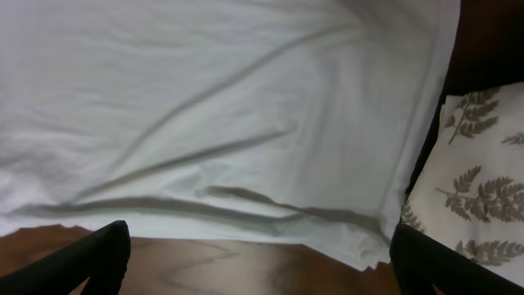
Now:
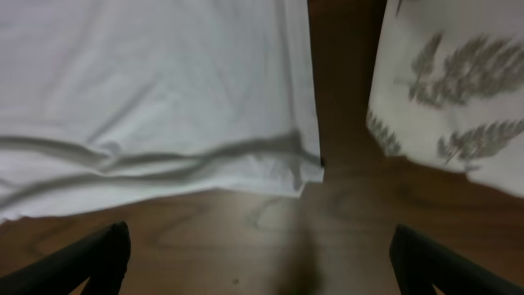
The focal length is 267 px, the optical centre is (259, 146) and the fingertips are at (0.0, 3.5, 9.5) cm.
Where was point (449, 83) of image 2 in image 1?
[480, 202]
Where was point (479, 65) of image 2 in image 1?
[504, 195]
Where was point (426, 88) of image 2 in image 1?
[462, 201]
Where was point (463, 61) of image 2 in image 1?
[493, 189]
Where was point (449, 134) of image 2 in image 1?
[466, 240]
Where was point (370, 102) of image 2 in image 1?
[410, 199]
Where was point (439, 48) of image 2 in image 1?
[477, 176]
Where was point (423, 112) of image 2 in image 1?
[453, 219]
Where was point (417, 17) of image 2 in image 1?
[465, 150]
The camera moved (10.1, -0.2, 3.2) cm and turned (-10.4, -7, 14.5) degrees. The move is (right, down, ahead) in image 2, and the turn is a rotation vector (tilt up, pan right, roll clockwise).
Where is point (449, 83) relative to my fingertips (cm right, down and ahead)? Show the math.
Same point in image 1: (480, 202)
Lens distortion: small
With the camera's turn undone = (480, 202) rotated by (10.4, 7, -14.5) degrees = (542, 89)
Parallax in x = 542 - 449 = 93 px
Pixels from centre = 542 - 259 = 283 px
Depth = (focal length * move right - pixels from centre * move ahead) / parallax = (267 * 10.1 - 283 * 3.2) / 93 = (2696.7 - 905.6) / 93 = 1791.1 / 93 = 19.3 cm
Right of the camera ~ 14.0 cm
Down from the camera ~ -4.6 cm
From the fingertips = (right, down, depth) - fingertips = (14.0, -4.6, 19.3) - (0.0, 3.5, 9.5) = (14.0, -8.1, 9.8) cm
Would the fingertips close on that exact spot? no
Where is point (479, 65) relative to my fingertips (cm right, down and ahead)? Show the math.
Same point in image 1: (504, 195)
Lens distortion: small
With the camera's turn undone = (504, 195) rotated by (10.4, 7, -14.5) degrees = (572, 74)
Parallax in x = 572 - 479 = 93 px
Pixels from centre = 572 - 259 = 313 px
Depth = (focal length * move right - pixels from centre * move ahead) / parallax = (267 * 10.1 - 313 * 3.2) / 93 = (2696.7 - 1001.6) / 93 = 1695.1 / 93 = 18.2 cm
Right of the camera ~ 15.2 cm
Down from the camera ~ -5.6 cm
From the fingertips = (right, down, depth) - fingertips = (15.2, -5.6, 18.2) - (0.0, 3.5, 9.5) = (15.2, -9.1, 8.7) cm
Would the fingertips close on that exact spot? no
